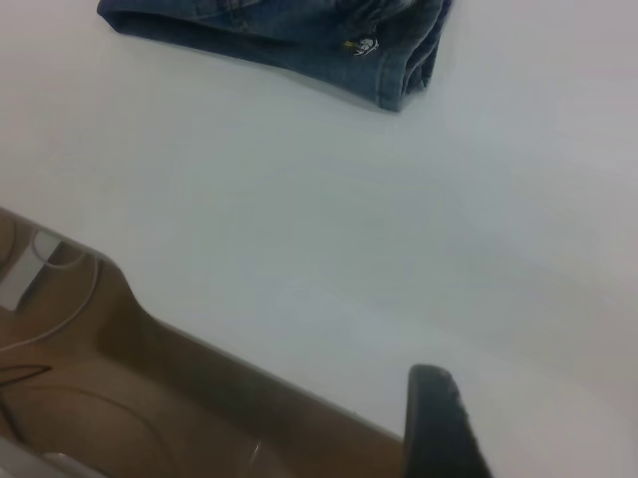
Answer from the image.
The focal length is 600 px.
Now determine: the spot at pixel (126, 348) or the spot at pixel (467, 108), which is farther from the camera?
The spot at pixel (126, 348)

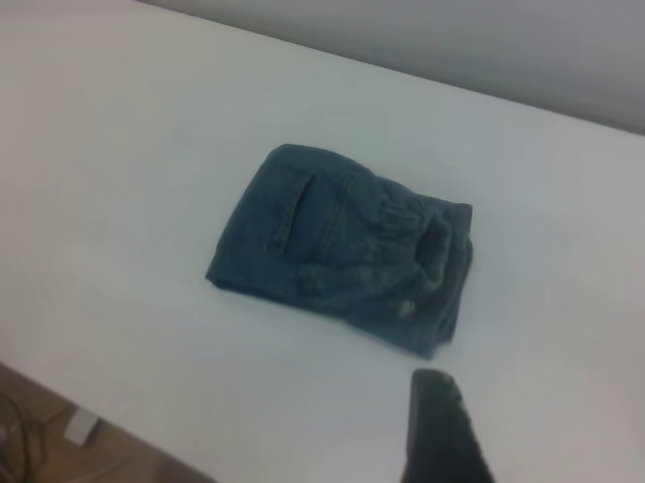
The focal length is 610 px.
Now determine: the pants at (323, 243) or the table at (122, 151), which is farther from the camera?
The table

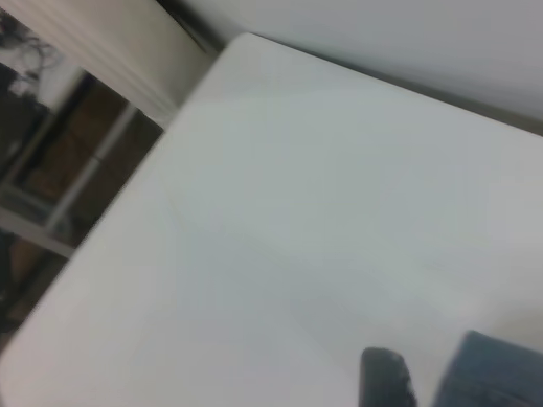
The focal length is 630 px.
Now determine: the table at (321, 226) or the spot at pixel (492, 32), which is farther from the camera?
The table at (321, 226)

